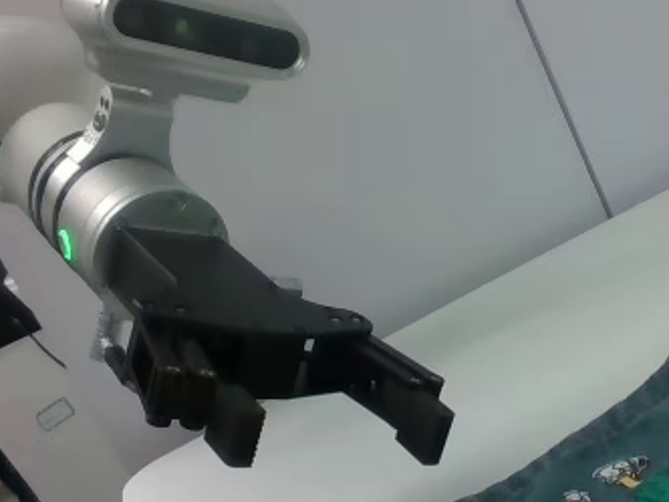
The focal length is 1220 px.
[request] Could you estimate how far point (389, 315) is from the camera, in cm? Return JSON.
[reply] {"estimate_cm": 89.2}
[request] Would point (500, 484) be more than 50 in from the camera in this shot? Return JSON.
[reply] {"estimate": false}
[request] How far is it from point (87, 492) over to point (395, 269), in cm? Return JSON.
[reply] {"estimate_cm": 79.9}
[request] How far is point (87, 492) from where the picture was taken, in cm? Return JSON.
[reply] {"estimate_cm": 154.4}
